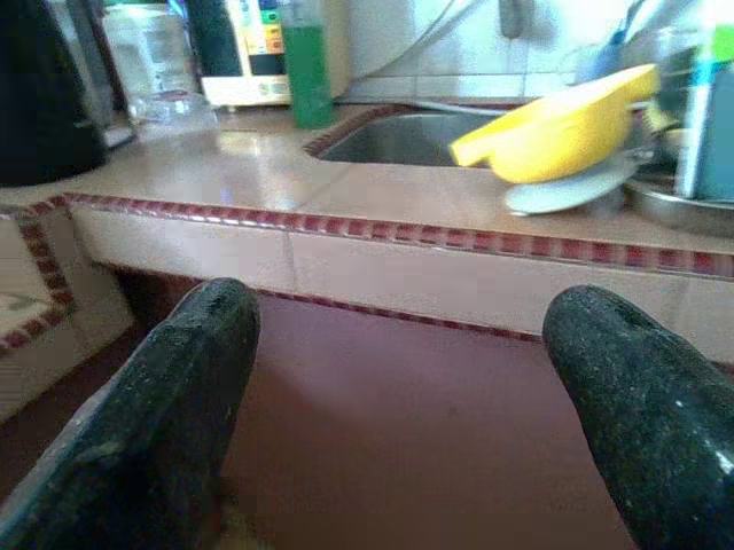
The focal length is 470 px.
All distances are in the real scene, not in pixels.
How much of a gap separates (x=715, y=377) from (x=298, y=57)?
63.3 cm

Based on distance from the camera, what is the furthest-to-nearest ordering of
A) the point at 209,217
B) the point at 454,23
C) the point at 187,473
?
the point at 454,23
the point at 209,217
the point at 187,473

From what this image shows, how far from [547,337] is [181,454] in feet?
0.253

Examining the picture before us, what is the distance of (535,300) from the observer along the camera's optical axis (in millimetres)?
321

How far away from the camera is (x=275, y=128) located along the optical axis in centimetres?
67.0

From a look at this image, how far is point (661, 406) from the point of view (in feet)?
0.214

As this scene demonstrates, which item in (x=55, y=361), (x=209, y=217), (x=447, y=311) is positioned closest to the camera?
(x=447, y=311)

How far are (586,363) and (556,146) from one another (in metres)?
0.257

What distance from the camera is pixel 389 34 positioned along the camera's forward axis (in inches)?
31.07

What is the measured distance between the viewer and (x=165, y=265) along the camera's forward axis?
44.8 centimetres

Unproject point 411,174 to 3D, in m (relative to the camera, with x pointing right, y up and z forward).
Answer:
(0.039, 0.095, 0.448)

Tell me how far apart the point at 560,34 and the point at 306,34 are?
1.299ft

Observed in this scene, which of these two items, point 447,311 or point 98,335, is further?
point 98,335

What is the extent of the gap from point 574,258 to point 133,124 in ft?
2.442

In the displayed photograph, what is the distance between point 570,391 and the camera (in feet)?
0.301

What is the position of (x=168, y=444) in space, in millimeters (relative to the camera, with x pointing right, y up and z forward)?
(-27, -23, 61)

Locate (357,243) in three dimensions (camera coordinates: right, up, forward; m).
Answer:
(-0.010, 0.022, 0.354)

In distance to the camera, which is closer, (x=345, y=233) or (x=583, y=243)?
(x=583, y=243)

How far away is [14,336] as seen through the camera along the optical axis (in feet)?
1.440

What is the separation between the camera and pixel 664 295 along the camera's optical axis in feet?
0.938

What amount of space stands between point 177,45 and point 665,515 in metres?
0.912

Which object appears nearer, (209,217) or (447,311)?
(447,311)

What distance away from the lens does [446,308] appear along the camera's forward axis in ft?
1.157
